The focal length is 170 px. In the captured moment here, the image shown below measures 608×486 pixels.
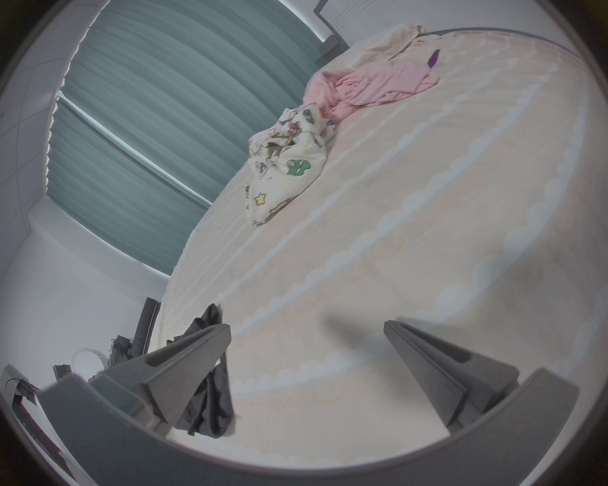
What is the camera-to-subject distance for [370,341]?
99 mm

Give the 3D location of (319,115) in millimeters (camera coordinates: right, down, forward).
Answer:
(30, -240, 271)

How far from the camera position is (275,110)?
3.852 feet

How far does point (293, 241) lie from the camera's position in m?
0.21

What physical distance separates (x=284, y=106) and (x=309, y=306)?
157.8 centimetres

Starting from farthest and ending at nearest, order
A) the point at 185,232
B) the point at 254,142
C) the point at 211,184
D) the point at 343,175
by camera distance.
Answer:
the point at 185,232 > the point at 211,184 > the point at 254,142 > the point at 343,175

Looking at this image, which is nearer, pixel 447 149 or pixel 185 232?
pixel 447 149

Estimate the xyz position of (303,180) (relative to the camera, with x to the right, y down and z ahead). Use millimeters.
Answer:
(-1, -97, 251)

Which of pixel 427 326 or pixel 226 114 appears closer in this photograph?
pixel 427 326

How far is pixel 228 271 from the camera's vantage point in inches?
12.38

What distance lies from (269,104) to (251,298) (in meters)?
1.54

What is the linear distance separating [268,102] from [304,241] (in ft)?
4.92

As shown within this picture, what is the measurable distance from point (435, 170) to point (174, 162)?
1866 mm

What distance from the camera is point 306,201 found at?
9.38 inches

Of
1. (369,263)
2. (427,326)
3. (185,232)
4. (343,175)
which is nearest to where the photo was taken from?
(427,326)

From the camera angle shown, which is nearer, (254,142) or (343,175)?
(343,175)

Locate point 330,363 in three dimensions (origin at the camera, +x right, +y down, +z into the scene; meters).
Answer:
(0.020, 0.089, 0.108)

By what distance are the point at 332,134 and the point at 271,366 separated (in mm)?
381

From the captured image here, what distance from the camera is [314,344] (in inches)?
4.94

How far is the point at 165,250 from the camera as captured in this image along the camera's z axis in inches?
74.12

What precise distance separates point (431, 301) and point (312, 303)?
9.6 cm

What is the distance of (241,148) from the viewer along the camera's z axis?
132.9cm

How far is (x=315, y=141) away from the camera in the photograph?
252 mm
